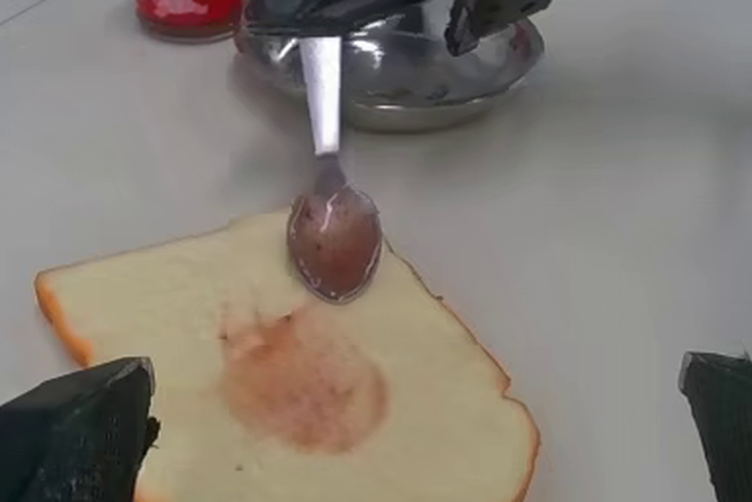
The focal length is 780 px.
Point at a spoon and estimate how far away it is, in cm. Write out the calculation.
Position in the image: (335, 220)
Endpoints: (333, 38), (333, 302)
Span in the image = 302 - 38 = 264 px
Physical span ≈ 8.1 cm
Distance = focal length · physical span / span in the image = 780 · 8.1 / 264 = 23.9 cm
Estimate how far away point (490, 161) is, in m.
0.31
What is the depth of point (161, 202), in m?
0.28
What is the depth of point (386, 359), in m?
0.22
